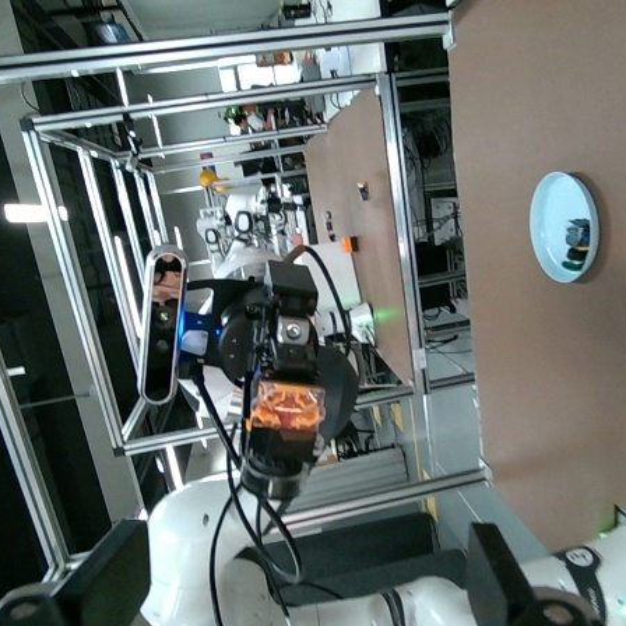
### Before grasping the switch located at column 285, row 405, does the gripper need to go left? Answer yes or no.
yes

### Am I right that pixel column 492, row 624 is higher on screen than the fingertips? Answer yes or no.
no

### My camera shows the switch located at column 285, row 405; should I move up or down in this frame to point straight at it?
up

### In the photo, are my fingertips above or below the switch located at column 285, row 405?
below

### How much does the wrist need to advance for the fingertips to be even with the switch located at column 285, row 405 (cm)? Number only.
11.8

